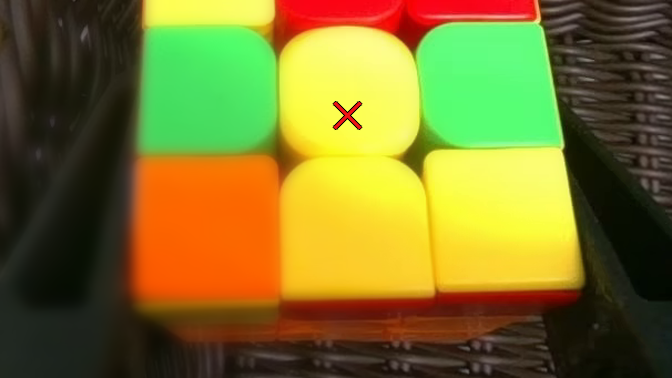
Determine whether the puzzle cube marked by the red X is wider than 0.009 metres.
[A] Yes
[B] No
A
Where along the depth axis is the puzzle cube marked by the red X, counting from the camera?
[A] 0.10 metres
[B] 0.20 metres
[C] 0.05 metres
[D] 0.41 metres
A
